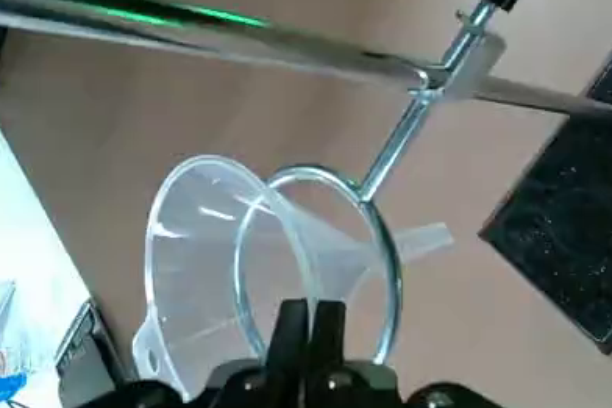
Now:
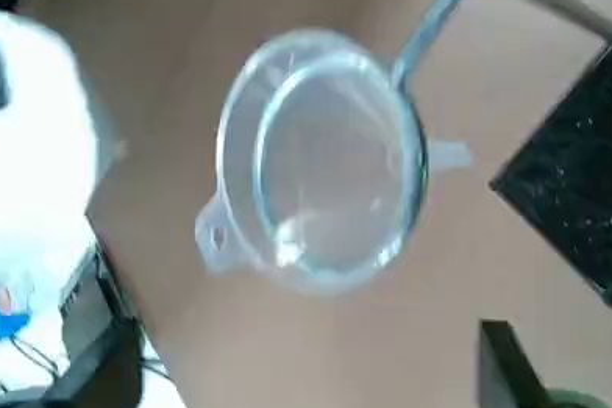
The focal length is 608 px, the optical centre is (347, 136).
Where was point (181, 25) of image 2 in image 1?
[164, 79]
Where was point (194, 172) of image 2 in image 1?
hidden
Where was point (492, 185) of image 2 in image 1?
[481, 235]
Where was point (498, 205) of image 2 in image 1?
[488, 255]
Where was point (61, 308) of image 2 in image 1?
[57, 368]
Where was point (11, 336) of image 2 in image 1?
[8, 399]
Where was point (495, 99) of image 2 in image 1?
[479, 148]
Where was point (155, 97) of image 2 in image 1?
[141, 151]
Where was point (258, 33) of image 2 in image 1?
[240, 86]
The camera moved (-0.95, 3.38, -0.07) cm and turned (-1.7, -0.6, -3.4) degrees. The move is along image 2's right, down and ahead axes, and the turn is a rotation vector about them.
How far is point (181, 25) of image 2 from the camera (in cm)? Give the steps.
Match in image 1: (164, 79)
Lens distortion: small
With the camera's turn undone = (164, 79) rotated by (1.7, 0.6, 3.4) degrees = (175, 50)
Disparity in y = 50 - 25 = 25 px
Pixels from centre = 50 - 136 = -86 px
Depth = (focal length · move down - pixels from centre · move ahead) / disparity = (608 · 3.38 - (-86) · (-0.07)) / 25 = (2055.04 - 6.02) / 25 = 2049.02 / 25 = 82.0 cm
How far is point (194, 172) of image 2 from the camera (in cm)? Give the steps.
Match in image 1: hidden, so can't triangulate
Depth by eye ≈ 79.5 cm
